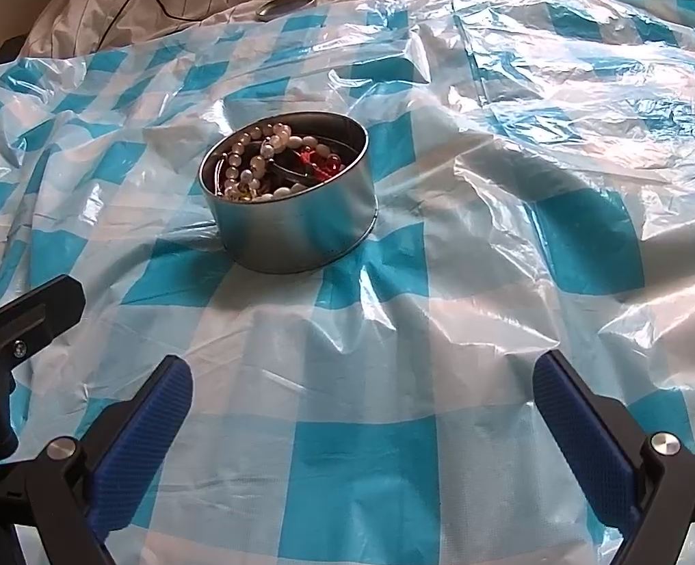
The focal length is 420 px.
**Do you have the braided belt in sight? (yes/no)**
no

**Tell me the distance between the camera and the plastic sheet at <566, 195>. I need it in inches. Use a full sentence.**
The distance from the camera to the plastic sheet at <566, 195> is 7.5 in.

